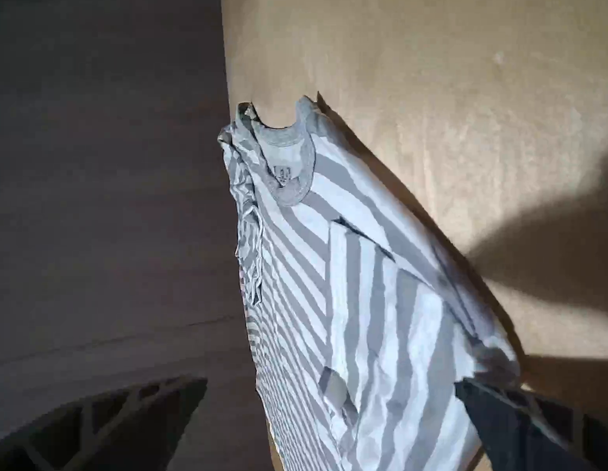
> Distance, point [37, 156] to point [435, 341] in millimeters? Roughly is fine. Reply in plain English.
~1135 mm
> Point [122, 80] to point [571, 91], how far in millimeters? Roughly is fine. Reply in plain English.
It's about 1077 mm.
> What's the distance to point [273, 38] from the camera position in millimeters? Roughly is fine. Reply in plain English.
About 318 mm.
